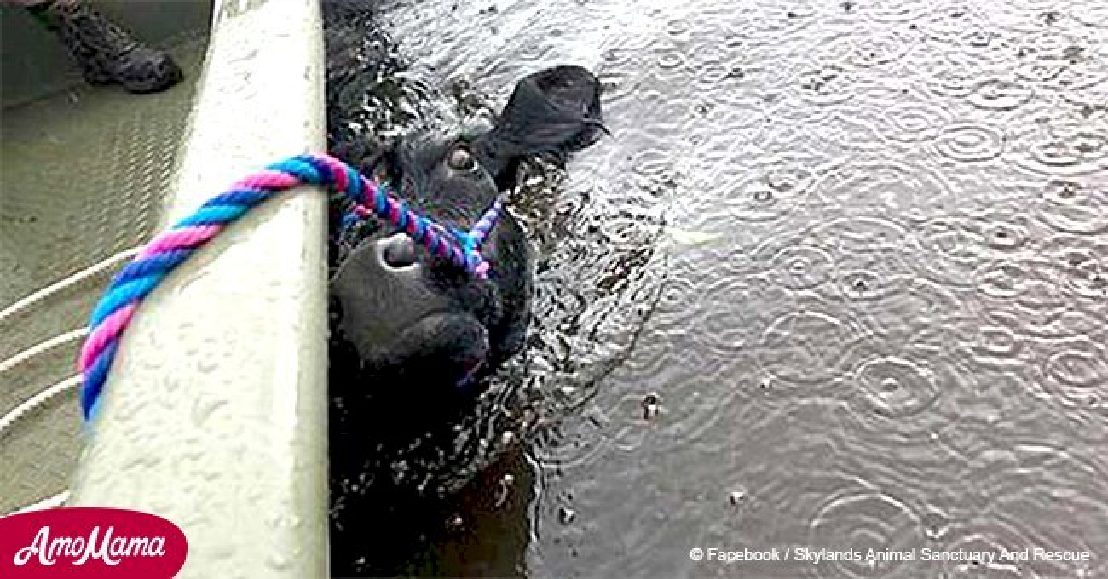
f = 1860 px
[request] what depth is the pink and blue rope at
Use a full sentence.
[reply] Relative to the camera, the pink and blue rope sits at a depth of 1.67 m.
